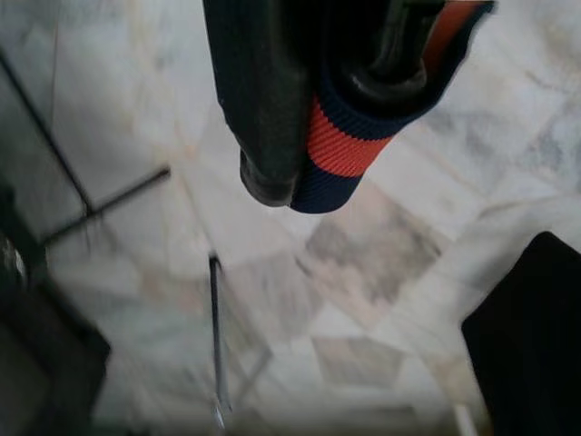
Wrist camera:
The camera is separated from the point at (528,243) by 81.5 centimeters.
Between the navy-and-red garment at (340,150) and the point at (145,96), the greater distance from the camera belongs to the point at (145,96).
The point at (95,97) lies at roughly 75.1 centimeters from the camera.
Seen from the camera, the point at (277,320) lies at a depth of 103.5 centimeters.
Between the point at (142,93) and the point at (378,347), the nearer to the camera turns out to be the point at (142,93).
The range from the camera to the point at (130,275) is 98.6 centimeters.
